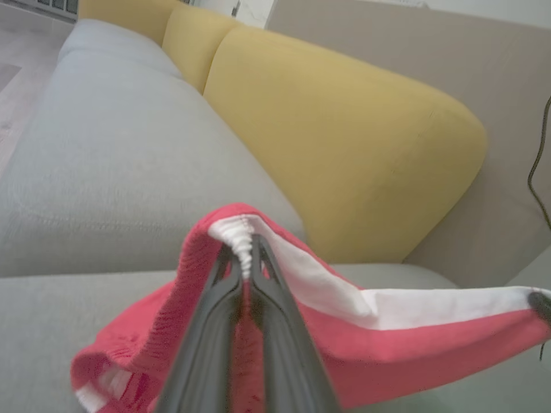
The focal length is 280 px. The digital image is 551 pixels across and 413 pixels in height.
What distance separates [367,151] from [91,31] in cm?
149.5

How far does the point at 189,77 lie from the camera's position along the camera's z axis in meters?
1.351

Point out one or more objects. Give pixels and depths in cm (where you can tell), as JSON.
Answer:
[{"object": "garment", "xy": [392, 345]}, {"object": "yellow back cushions", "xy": [336, 144], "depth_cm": 61.3}, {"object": "thin dark cable", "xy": [539, 154]}]

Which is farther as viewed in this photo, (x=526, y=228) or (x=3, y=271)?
(x=526, y=228)

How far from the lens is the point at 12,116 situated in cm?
97.3

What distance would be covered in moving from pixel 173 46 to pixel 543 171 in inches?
71.37

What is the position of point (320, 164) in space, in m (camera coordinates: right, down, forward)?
(0.098, -0.093, 0.641)

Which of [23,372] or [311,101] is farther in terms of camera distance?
[311,101]

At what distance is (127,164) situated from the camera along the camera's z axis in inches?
17.62

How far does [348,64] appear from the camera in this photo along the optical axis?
68.0 centimetres

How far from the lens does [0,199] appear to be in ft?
1.077

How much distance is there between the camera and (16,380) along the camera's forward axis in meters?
0.163

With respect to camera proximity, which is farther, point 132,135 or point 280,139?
point 280,139

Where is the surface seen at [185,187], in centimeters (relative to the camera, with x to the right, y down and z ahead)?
(-15.8, -3.3, 47.7)

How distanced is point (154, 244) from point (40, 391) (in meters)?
0.250

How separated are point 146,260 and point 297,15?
1302 mm

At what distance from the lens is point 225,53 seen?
43.03 inches

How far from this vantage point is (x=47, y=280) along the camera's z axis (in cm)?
23.2
